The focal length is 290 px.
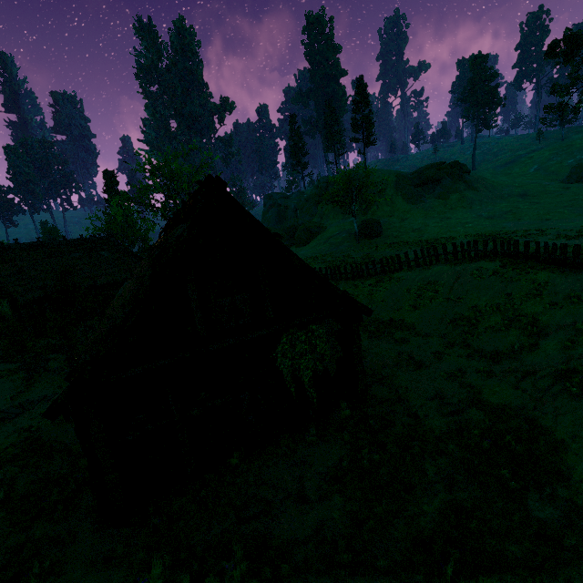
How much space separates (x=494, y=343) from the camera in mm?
12695

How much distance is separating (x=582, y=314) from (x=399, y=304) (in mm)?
8802

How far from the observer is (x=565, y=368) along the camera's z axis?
906 cm

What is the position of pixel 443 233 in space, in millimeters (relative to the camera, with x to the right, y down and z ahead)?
(18878, -7200, 36281)

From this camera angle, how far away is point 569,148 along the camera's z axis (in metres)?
58.9

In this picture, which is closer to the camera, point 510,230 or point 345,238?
point 510,230

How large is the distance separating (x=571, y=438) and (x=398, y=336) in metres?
8.66

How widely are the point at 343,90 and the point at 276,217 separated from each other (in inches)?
1562

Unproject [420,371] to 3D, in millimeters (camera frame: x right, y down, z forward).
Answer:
(5334, 3298, 12062)

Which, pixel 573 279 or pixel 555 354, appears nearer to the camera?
pixel 555 354

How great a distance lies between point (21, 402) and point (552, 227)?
4447 centimetres

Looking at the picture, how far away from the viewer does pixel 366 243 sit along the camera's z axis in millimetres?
38875

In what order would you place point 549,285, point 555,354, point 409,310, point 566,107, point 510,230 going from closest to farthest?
1. point 555,354
2. point 549,285
3. point 409,310
4. point 510,230
5. point 566,107

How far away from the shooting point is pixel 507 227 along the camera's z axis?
109 ft

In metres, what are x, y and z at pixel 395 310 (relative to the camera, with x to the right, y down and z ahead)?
(6.64, 1.19, 18.56)

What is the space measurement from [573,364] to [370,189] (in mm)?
48434

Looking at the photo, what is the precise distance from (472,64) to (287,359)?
286 ft

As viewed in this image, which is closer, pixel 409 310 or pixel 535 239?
pixel 409 310

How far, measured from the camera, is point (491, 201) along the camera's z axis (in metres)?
43.6

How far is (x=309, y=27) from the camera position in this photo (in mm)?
72875

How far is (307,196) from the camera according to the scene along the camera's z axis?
63312mm

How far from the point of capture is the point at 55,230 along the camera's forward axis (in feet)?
193

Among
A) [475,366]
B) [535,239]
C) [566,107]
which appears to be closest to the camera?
[475,366]
